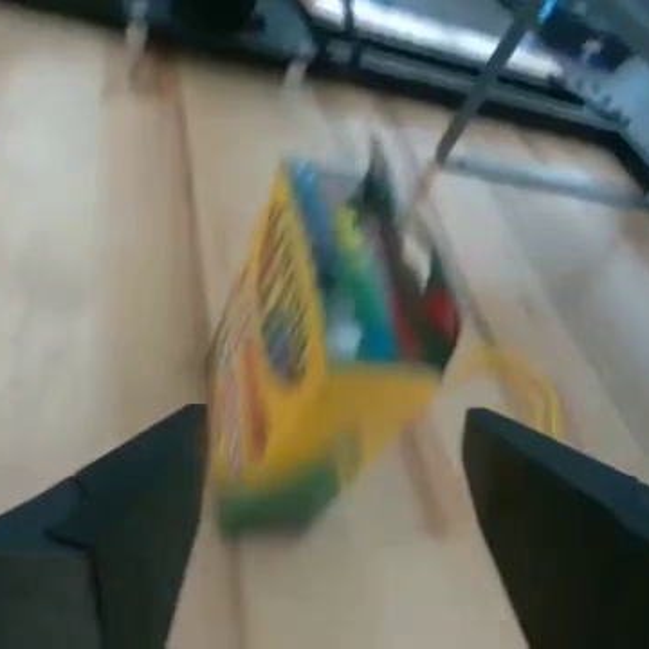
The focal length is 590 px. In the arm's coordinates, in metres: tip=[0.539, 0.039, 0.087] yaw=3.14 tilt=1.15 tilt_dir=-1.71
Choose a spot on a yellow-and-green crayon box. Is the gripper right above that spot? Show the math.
Yellow-and-green crayon box: pixel (336, 341)
Where the gripper would land: (232, 601)
Offset right in the picture ~ -0.002 m
Offset up in the picture ~ 0.021 m
Picture right, in the arm's axes = (cos(yaw), sin(yaw)) = (cos(3.14), sin(3.14)) = (-1.000, 0.002)
Picture up, in the arm's axes = (-sin(yaw), cos(yaw)) = (-0.002, -1.000)
Move = offset right * picture right + offset up * picture up = -0.002 * (-1.000, 0.002) + 0.021 * (-0.002, -1.000) = (0.002, -0.021) m
New position = tip + move = (0.539, 0.039) + (0.002, -0.021) = (0.541, 0.018) m
Length of the move = sqrt(0.002**2 + (-0.021)**2) = 0.021 m
Lined up (within 0.02 m)? 0.021 >= 0.02, so no
